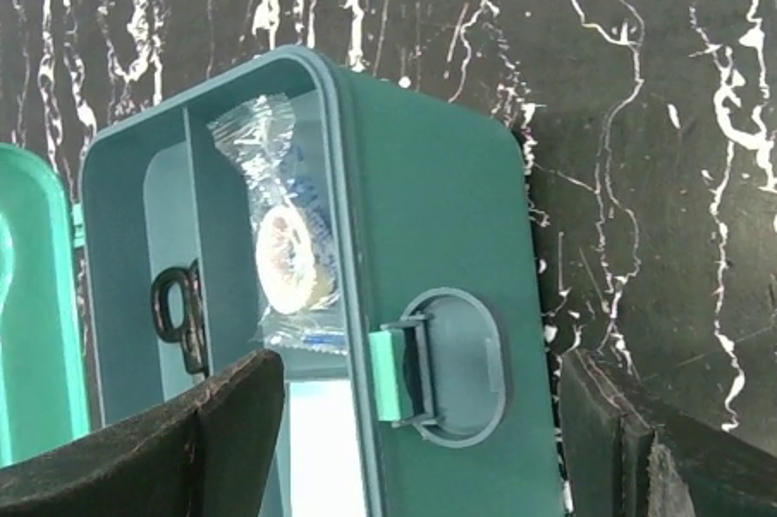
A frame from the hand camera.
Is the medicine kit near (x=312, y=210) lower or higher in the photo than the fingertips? higher
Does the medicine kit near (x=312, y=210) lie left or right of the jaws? left
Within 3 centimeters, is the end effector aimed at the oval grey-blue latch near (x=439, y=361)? no
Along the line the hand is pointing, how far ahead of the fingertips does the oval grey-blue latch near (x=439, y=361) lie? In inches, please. roughly 1.4 inches
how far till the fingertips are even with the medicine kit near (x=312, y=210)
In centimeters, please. roughly 8.3 centimeters
